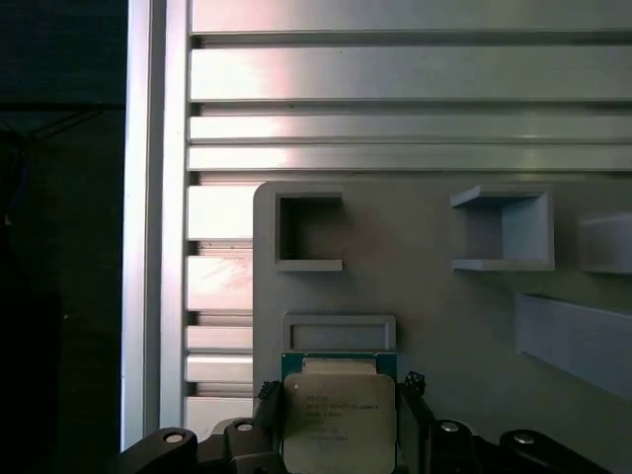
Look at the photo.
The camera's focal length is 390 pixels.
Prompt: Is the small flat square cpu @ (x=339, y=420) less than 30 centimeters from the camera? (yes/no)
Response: yes

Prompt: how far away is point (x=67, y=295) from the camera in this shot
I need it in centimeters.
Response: approximately 106.1 centimeters

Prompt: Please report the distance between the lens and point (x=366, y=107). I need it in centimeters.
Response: approximately 22.2 centimeters

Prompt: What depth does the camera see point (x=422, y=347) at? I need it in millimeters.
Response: approximately 210 millimeters

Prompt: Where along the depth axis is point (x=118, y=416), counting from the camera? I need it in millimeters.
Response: approximately 992 millimeters

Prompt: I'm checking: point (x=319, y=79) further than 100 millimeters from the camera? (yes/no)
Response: yes

